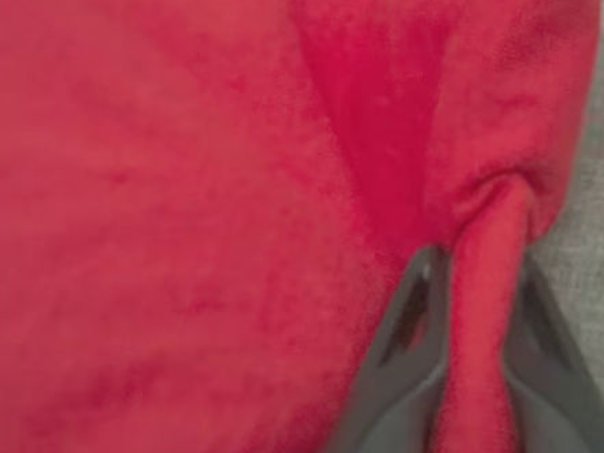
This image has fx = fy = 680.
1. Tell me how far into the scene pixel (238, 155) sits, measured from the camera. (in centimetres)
11.7
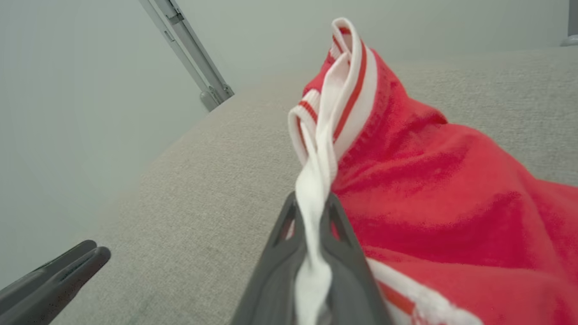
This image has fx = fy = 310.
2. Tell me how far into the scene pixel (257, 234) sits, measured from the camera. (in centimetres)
25.9
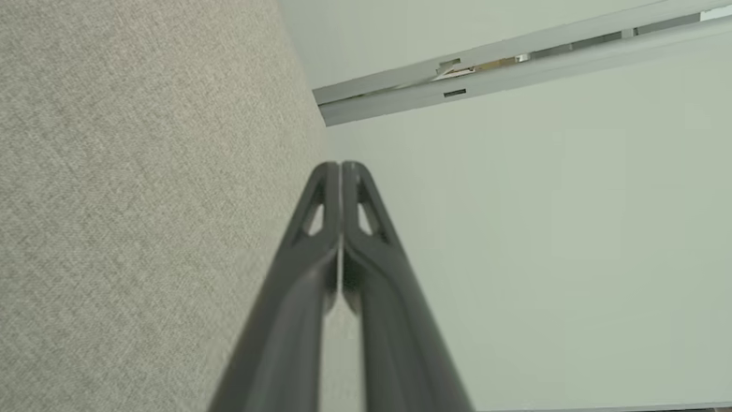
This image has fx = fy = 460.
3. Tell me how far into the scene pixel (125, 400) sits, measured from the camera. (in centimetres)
18.0
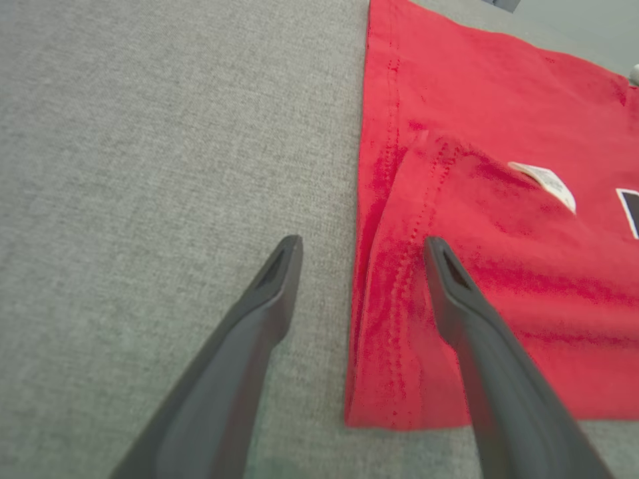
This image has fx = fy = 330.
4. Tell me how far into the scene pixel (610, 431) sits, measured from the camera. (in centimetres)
10.3
